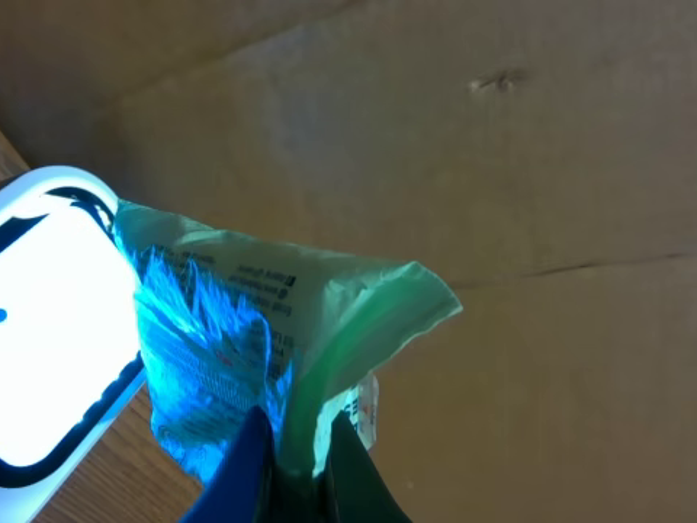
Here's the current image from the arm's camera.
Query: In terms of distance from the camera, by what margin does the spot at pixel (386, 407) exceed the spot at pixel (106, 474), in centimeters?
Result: Just about 8.0 cm.
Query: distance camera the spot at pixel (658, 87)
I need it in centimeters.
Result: The spot at pixel (658, 87) sits about 17.8 cm away.
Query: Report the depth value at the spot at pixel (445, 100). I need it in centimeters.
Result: About 19.3 cm.
